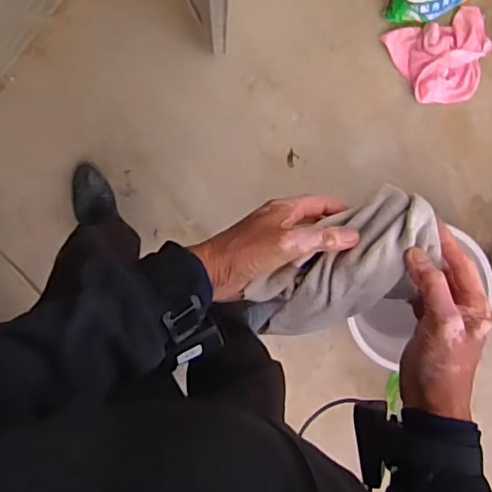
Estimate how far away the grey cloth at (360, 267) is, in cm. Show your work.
Endpoints: (247, 324), (438, 221)
True span ≈ 20.6 cm
Span in pixels = √((438 - 247)² + (324 - 221)²) = 217 px
Focal length ≈ 560 px
Distance from the camera = focal length × true span / span in pixels = 560 × 20.6 / 217 = 53.2 cm
